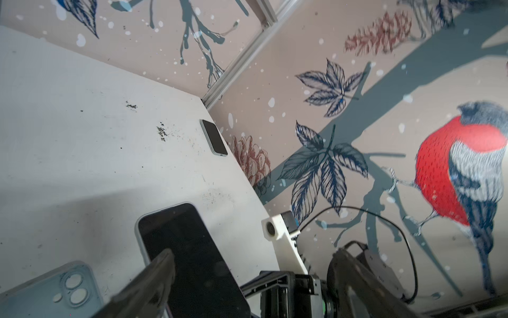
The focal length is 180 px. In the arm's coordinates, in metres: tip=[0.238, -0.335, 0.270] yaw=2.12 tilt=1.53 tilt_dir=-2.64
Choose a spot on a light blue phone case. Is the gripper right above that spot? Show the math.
Light blue phone case: at (48, 289)
Where the gripper would land: below the picture
Error right in the picture: about -0.067 m
Error up in the picture: about 0.050 m
Picture right, in the arm's axes = (cos(yaw), sin(yaw)) = (cos(2.12), sin(2.12)) = (-0.522, 0.853)
Picture up, in the arm's axes = (-sin(yaw), cos(yaw)) = (-0.853, -0.522)
Move = error right * picture right + error up * picture up = -0.067 * (-0.522, 0.853) + 0.050 * (-0.853, -0.522) = (-0.008, -0.083) m
Target = tip + move = (0.238, -0.335) + (-0.008, -0.083) = (0.230, -0.418) m
Length of the move = sqrt((-0.008)^2 + (-0.083)^2) = 0.083 m
Lined up (within 0.02 m)? 0.083 >= 0.02, so no
